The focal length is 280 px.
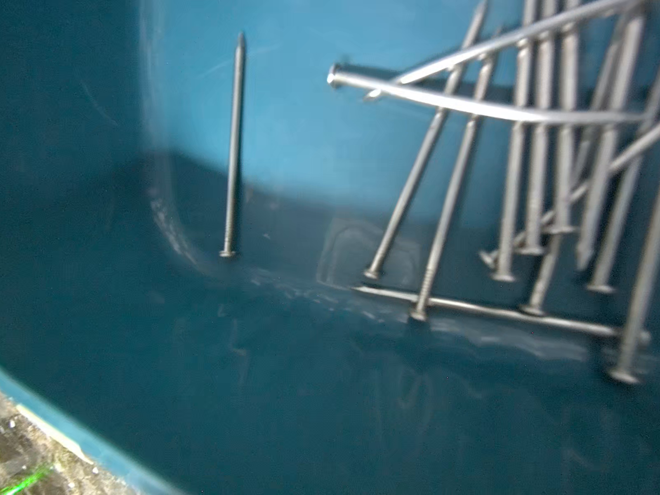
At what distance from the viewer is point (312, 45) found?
91 millimetres

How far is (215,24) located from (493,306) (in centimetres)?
13.0

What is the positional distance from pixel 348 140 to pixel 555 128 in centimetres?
5.5

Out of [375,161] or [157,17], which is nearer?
[375,161]

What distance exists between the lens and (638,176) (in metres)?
0.065

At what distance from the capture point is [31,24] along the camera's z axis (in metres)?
0.087

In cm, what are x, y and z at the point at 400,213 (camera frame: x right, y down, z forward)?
(2.2, -1.0, 8.7)

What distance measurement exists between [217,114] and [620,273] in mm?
134

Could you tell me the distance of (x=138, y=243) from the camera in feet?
0.387

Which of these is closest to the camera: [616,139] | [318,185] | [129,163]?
[616,139]

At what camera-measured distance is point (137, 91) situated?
0.374 ft

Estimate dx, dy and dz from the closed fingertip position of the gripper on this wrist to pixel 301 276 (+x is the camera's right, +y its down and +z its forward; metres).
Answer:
(-0.012, -0.042, 0.009)

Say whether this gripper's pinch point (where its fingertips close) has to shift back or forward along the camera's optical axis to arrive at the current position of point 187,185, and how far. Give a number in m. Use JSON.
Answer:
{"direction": "forward", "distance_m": 0.024}

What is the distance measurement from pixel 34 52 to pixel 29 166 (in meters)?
0.034

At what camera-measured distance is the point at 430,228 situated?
3.31 inches

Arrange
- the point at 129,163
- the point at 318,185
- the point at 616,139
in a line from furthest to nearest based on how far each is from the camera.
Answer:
the point at 129,163, the point at 318,185, the point at 616,139

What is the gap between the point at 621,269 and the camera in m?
0.068

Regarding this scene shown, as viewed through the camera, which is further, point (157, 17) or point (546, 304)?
point (157, 17)

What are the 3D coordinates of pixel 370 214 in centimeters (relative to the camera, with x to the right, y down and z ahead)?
(1.3, -1.0, 9.0)

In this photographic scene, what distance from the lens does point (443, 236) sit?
0.272ft

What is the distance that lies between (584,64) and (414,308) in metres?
0.071

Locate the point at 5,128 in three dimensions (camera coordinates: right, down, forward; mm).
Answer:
(-103, -35, 90)

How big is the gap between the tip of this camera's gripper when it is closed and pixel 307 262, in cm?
4.9

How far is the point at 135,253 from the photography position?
0.379ft

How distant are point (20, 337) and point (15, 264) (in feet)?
0.081

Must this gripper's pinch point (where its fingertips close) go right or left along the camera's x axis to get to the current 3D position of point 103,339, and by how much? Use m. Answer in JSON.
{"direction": "left", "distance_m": 0.073}
